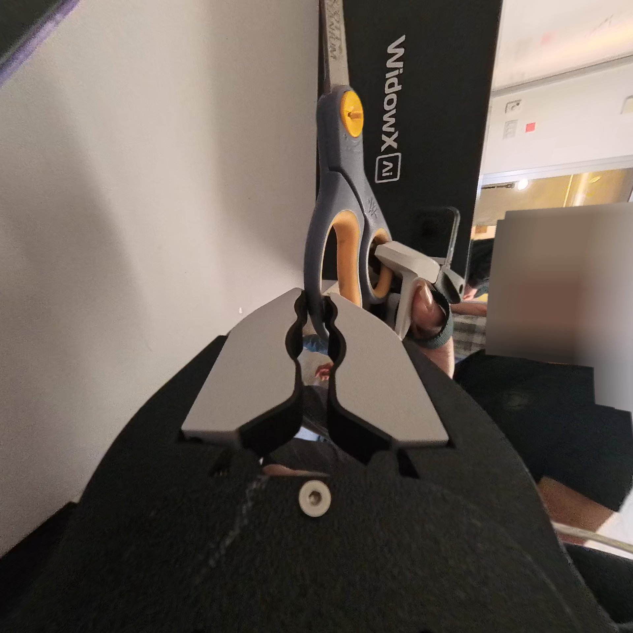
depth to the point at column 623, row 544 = 0.334 meters
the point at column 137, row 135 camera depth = 0.240 meters
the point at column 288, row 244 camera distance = 0.451 meters
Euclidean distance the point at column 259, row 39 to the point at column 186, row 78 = 0.151 meters
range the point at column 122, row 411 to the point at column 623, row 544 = 0.611 meters
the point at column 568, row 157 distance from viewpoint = 2.767 meters
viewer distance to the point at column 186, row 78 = 0.271 meters
